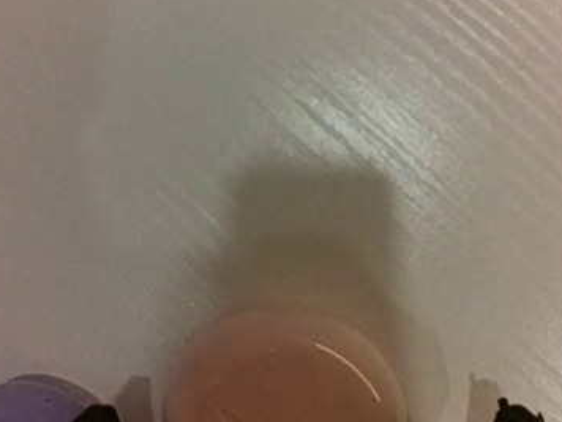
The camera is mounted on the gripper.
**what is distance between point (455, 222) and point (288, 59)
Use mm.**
Around 51 mm.

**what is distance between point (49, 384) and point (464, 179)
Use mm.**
Around 108 mm.

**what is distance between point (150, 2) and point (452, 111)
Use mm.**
Around 74 mm.

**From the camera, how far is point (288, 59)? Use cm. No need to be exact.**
Point (288, 59) sits about 11 cm away.

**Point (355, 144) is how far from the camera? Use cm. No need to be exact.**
Maybe 11 cm.

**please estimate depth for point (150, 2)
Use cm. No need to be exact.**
I'd say 12 cm.

